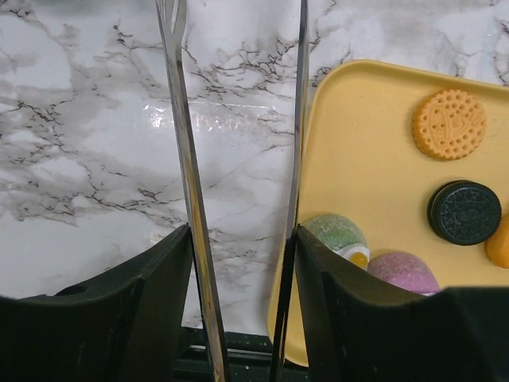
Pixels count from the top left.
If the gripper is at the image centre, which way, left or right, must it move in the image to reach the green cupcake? right
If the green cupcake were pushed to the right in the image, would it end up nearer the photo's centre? no
